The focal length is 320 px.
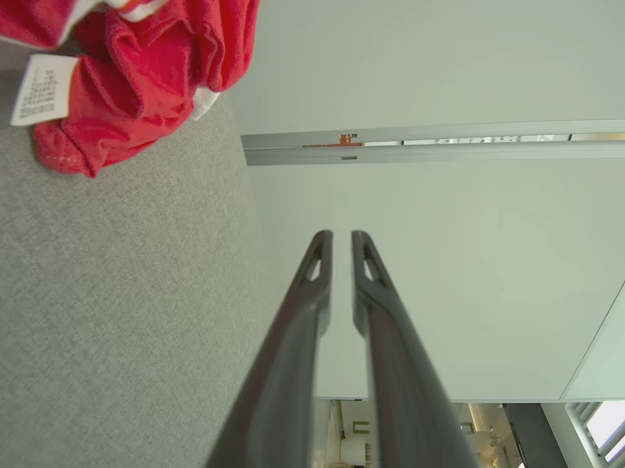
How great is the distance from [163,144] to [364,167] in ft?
1.757

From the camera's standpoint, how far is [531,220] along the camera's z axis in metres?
0.725

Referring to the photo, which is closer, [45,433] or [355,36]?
[45,433]

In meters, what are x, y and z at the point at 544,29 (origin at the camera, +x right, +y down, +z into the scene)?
(0.415, -0.367, 0.519)

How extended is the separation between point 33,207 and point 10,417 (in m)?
0.089

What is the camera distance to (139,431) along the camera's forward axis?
0.674 ft

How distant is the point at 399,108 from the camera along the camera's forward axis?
0.630 metres

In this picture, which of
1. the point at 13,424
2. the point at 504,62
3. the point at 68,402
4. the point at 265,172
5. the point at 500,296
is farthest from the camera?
the point at 500,296

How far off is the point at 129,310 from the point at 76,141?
10.2cm

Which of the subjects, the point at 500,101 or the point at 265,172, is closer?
the point at 500,101

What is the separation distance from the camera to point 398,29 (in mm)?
555

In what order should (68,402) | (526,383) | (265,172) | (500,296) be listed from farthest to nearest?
(526,383) → (500,296) → (265,172) → (68,402)

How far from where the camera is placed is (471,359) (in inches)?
40.07

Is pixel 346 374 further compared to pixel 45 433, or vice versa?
pixel 346 374

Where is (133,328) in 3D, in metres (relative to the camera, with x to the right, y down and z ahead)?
(-0.109, 0.058, 0.200)

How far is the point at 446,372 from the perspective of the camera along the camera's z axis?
3.487 feet

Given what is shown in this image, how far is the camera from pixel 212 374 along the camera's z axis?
294 mm

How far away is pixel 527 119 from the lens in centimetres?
60.6

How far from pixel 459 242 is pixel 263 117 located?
0.558 meters

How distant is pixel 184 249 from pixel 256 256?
173 millimetres

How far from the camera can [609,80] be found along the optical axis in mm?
543

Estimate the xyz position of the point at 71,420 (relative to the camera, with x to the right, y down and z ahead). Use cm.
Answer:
(-11.9, 9.3, 16.1)

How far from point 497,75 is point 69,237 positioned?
0.698 meters
